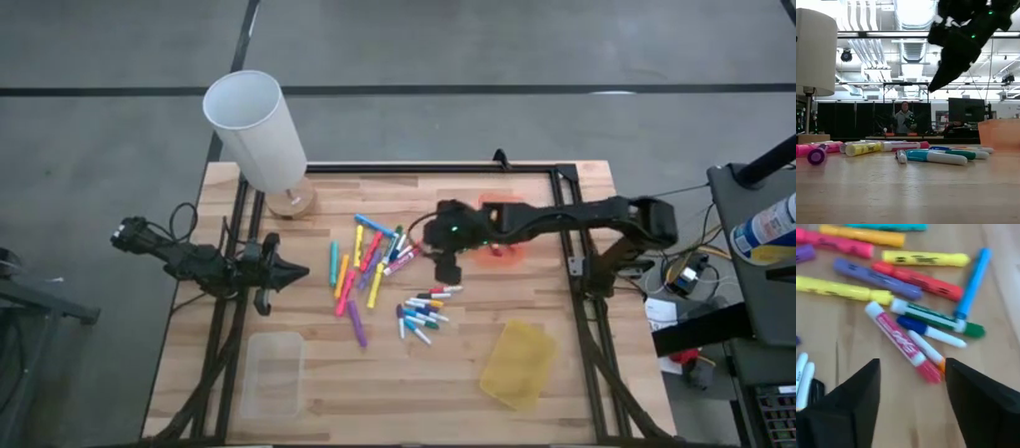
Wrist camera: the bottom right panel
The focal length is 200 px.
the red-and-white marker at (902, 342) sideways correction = 5 mm left
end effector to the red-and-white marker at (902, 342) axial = 119 mm
